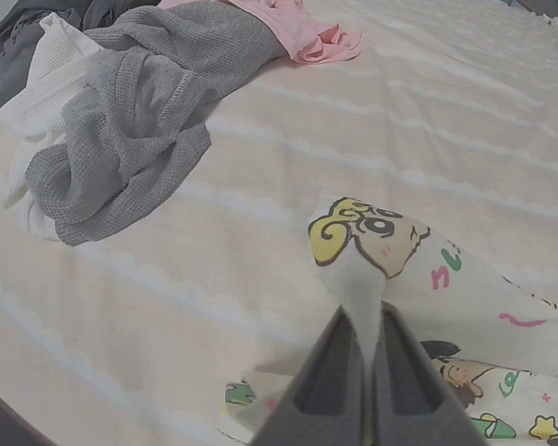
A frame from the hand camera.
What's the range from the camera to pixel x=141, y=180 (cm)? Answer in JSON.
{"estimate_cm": 22.5}
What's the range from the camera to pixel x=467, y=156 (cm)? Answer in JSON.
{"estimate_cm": 24.4}
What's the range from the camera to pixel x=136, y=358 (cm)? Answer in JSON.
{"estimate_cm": 18.2}
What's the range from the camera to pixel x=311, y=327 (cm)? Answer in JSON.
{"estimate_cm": 18.1}
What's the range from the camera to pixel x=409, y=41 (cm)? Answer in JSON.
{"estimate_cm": 34.2}
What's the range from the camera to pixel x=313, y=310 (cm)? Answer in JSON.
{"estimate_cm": 18.5}
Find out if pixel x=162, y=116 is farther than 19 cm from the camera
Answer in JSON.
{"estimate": true}
